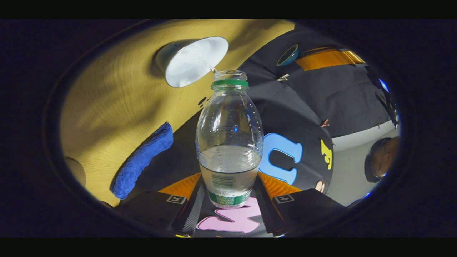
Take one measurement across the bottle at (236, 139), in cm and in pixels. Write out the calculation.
Actual span ≈ 5.9 cm
Endpoints: (196, 139), (263, 139)
Apparent span = 263 - 196 = 67 px
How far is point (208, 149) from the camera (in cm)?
9.8
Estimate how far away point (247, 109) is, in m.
0.094
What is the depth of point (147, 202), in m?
0.061
